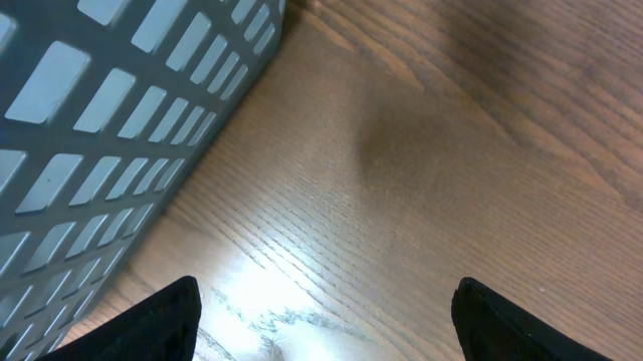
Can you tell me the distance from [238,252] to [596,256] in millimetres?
267

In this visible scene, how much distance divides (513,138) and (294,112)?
167 millimetres

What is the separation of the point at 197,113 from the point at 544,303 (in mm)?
273

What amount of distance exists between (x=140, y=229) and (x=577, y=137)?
32.1 centimetres

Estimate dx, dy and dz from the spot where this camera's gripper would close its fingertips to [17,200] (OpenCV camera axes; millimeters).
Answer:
(-102, -27, 14)

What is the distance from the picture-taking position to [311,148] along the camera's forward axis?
256 mm

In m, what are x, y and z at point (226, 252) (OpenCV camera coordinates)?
(-0.077, 0.057, 0.261)

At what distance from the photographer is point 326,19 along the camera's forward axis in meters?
0.257

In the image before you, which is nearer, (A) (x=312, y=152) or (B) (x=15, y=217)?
(B) (x=15, y=217)

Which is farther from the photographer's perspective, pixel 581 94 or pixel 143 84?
pixel 581 94

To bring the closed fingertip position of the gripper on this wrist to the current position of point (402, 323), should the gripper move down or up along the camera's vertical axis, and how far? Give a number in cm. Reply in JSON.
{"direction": "down", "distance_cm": 7.4}

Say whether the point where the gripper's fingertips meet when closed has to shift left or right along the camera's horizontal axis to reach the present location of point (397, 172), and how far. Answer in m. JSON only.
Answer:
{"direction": "right", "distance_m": 0.058}

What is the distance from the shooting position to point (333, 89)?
0.255m

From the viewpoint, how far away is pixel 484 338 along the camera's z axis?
7.9cm

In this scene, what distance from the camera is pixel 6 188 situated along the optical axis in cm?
10.2

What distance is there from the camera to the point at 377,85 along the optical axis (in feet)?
0.828

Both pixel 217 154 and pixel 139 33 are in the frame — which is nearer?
pixel 139 33

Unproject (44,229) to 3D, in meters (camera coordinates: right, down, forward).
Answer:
(-0.113, 0.020, 0.131)

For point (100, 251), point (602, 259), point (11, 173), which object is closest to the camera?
point (11, 173)

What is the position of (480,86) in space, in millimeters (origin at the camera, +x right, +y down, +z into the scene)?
(119, -72, 245)

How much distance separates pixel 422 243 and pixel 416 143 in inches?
2.98

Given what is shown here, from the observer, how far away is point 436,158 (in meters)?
0.247

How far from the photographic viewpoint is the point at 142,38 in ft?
0.376

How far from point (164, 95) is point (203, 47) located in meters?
0.029

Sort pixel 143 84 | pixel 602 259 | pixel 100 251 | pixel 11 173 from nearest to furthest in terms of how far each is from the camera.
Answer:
1. pixel 11 173
2. pixel 143 84
3. pixel 100 251
4. pixel 602 259

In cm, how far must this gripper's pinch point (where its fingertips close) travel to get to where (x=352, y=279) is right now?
16.3

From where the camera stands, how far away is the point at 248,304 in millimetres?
259
